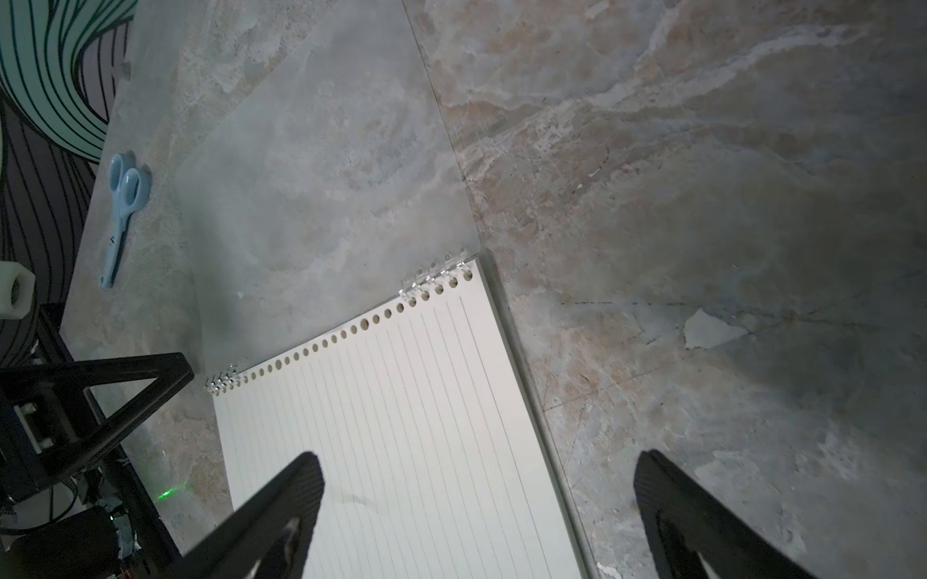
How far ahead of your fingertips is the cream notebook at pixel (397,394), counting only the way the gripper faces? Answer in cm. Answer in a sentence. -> The fingertips would draw level with the cream notebook at pixel (397,394) after a forward move of 8.5 centimetres.
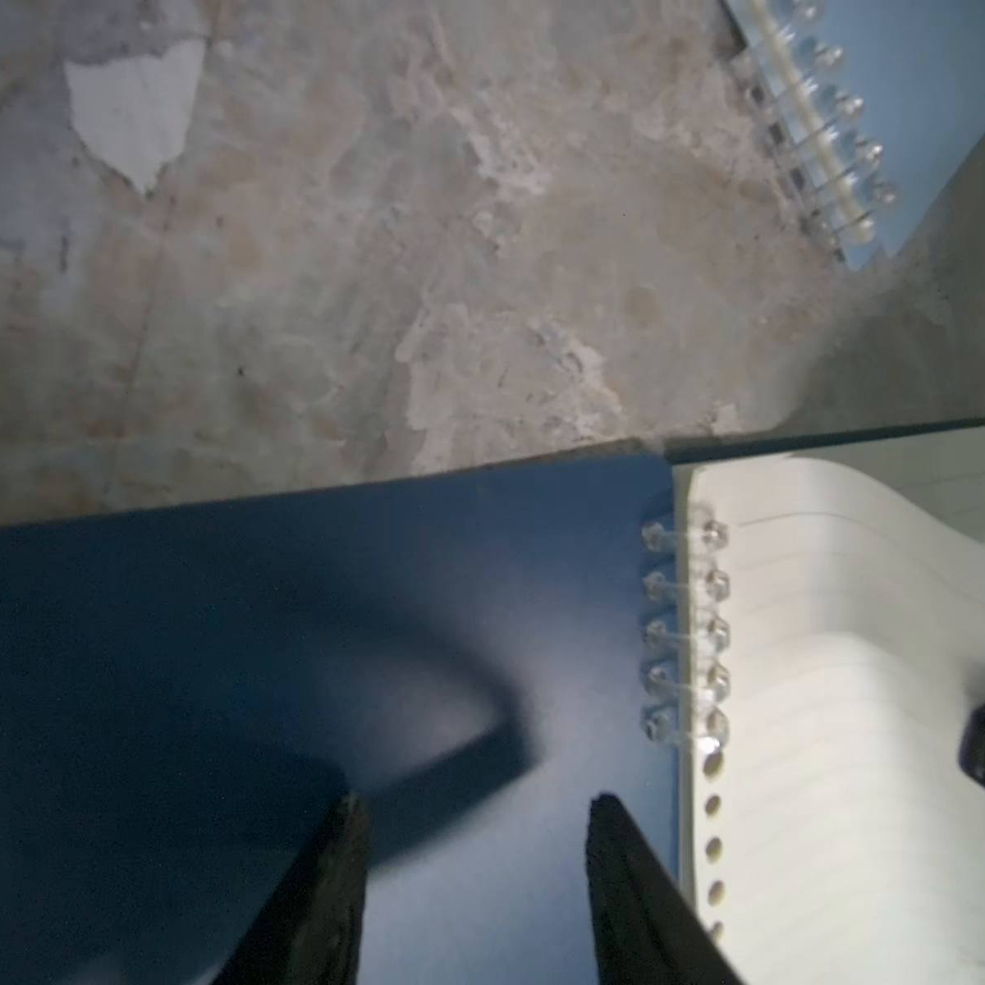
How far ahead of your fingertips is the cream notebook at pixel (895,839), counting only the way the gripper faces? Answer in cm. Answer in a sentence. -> The fingertips would draw level with the cream notebook at pixel (895,839) after a forward move of 2.6 centimetres.
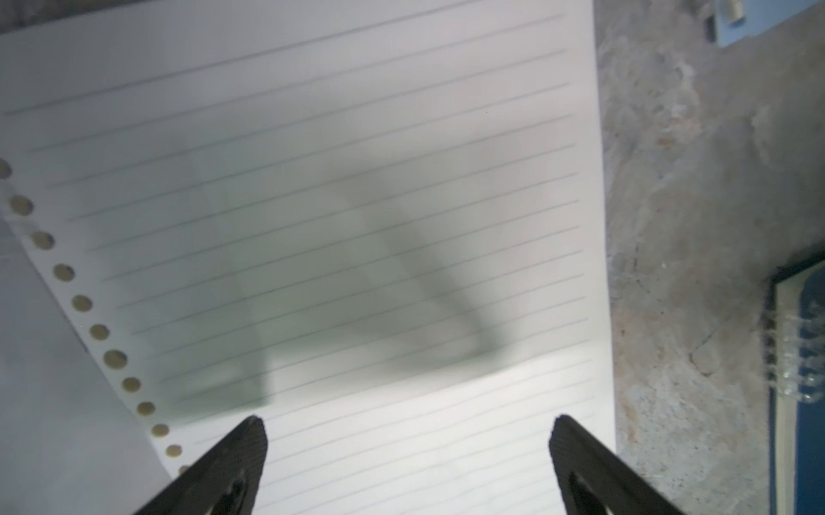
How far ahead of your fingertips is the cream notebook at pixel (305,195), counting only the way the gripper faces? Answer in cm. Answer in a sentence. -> The fingertips would draw level with the cream notebook at pixel (305,195) after a forward move of 3.3 centimetres.
